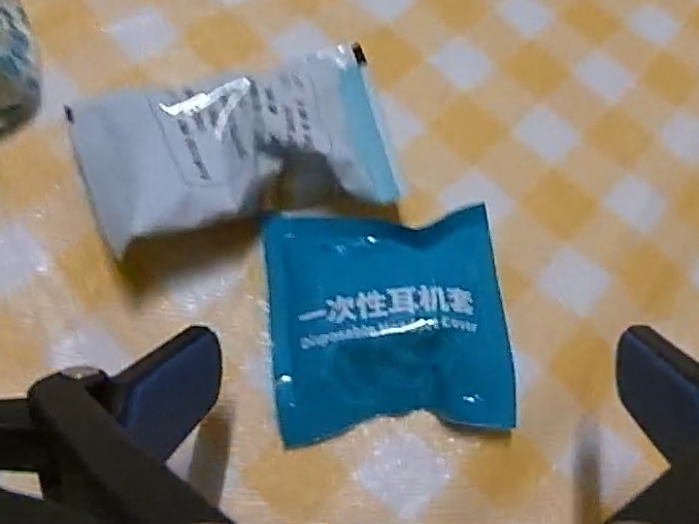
Distance of the blue packet at (385, 316) relative to the white packet at (169, 159)?
1) 20 cm
2) 32 cm
3) 7 cm
4) 12 cm
3)
What distance separates the blue packet at (385, 316) from the camera?
1) 18 cm
2) 9 cm
1)
Please work out how wide the blue packet at (385, 316) is.
1) 6 cm
2) 22 cm
3) 12 cm
1)
